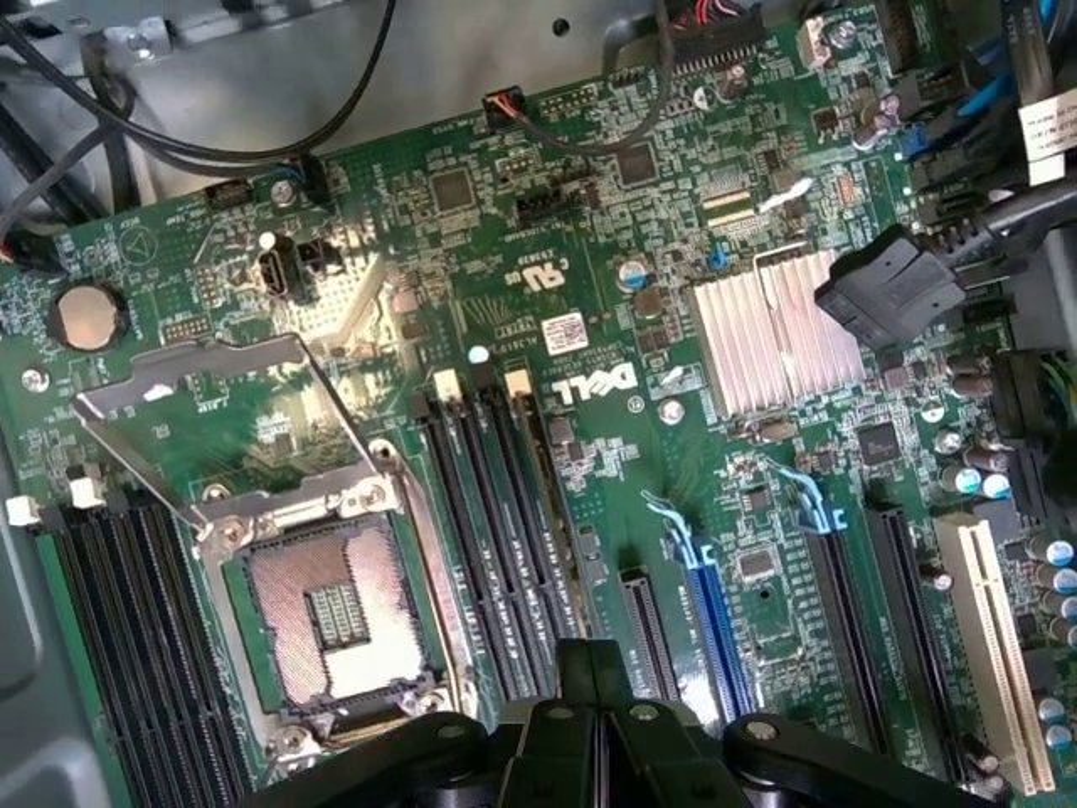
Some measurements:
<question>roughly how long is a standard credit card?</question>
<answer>A standard credit card is about 8.6 cm long.</answer>
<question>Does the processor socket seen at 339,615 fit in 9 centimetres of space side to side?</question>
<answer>Yes</answer>
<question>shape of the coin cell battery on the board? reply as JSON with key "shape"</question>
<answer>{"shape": "round"}</answer>
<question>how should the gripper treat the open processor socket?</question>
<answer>Keep the fingers off the contacts inside it, since they bend easily.</answer>
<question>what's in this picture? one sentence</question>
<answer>A black gripper is over a green Dell circuit board in a metal case, with an open processor socket, memory slots, a finned heatsink and several cables.</answer>
